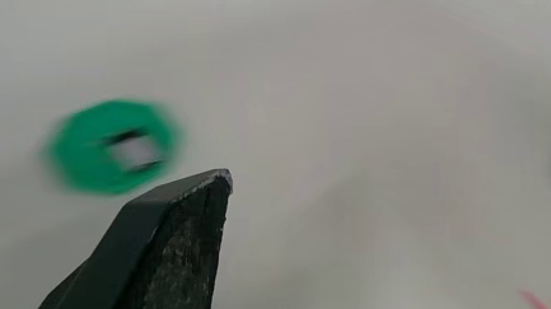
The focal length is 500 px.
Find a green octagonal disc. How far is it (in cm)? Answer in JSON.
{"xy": [112, 146], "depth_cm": 19.7}
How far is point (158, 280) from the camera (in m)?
0.067
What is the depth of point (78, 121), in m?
0.202
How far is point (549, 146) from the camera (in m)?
0.234
